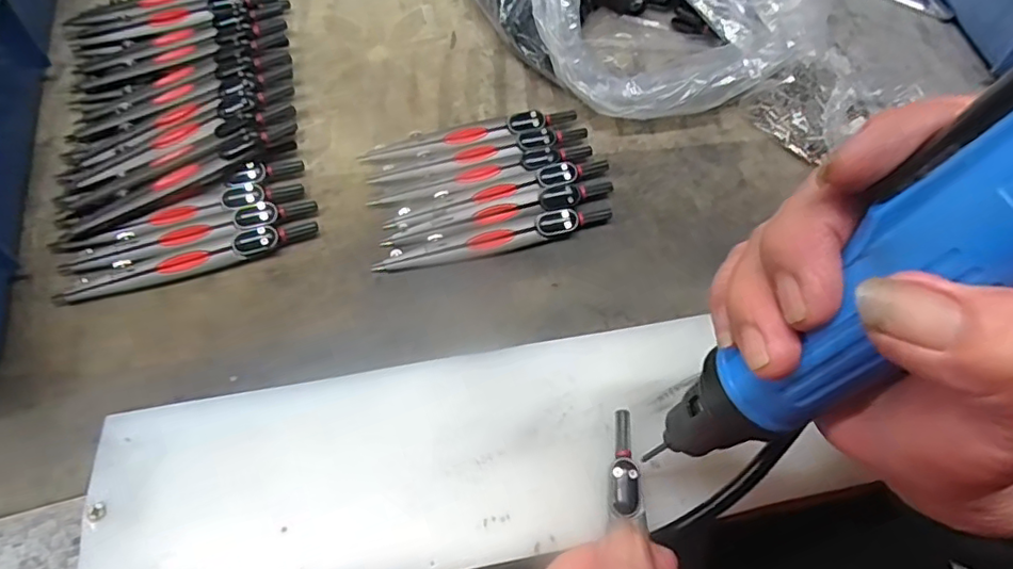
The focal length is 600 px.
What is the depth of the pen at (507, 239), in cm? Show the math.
Edge pixels: (375, 272), (610, 210)
Actual span across the line of sight ≈ 13.3 cm
Span in pixels = √((610 − 375)² + (272 − 210)²) = 243 px
Distance = focal length × actual span ÷ span in pixels = 600 × 13.3 ÷ 243 = 32.8 cm
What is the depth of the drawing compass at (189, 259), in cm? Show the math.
Edge pixels: (53, 301), (318, 227)
Actual span across the line of sight ≈ 14.4 cm
Span in pixels = √((318 − 53)² + (301 − 227)²) = 275 px
Distance = focal length × actual span ÷ span in pixels = 600 × 14.4 ÷ 275 = 31.4 cm
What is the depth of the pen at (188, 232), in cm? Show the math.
Edge pixels: (62, 269), (315, 202)
Actual span across the line of sight ≈ 13.9 cm
Span in pixels = √((315 − 62)² + (269 − 202)²) = 262 px
Distance = focal length × actual span ÷ span in pixels = 600 × 13.9 ÷ 262 = 31.8 cm
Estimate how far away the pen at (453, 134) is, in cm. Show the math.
Edge pixels: (358, 159), (575, 110)
Actual span across the line of sight ≈ 13.5 cm
Span in pixels = √((575 − 358)² + (159 − 110)²) = 222 px
Distance = focal length × actual span ÷ span in pixels = 600 × 13.5 ÷ 222 = 36.5 cm
